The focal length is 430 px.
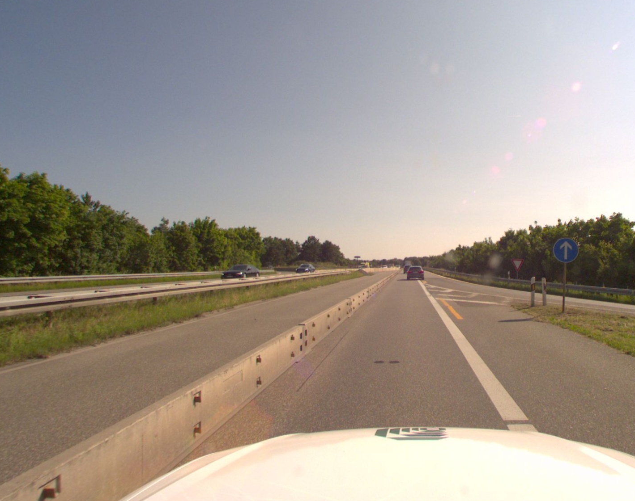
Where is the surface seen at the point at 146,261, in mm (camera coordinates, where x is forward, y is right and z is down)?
(49684, -16967, 1167)

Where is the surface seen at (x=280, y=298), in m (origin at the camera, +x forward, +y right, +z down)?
(21.18, -1.53, 2.26)

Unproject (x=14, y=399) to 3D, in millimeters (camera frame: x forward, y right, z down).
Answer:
(5831, -3413, 1731)

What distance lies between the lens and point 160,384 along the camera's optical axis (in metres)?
6.14

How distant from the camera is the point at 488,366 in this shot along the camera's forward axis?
6000mm

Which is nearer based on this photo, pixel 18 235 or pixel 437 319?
pixel 437 319

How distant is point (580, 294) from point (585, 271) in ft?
35.8

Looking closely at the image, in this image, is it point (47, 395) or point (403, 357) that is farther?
point (403, 357)

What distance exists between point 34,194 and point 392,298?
27177mm

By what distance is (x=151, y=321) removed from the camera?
475 inches

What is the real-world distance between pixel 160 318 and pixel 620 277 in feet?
91.4

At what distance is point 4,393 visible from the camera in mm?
6110

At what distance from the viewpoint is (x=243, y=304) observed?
18061 mm

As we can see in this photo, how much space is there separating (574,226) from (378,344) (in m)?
35.3

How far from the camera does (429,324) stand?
10.6 metres

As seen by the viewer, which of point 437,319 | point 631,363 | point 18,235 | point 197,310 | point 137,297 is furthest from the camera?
point 18,235

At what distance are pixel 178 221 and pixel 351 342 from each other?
6289 cm

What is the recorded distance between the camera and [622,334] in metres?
7.74

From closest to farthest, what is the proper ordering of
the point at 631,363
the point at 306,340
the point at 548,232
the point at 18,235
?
the point at 631,363 < the point at 306,340 < the point at 18,235 < the point at 548,232

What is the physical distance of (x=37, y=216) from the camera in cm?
3265

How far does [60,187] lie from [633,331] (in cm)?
4075

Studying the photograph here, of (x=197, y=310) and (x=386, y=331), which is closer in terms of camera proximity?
(x=386, y=331)

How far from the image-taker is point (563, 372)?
5.36 metres
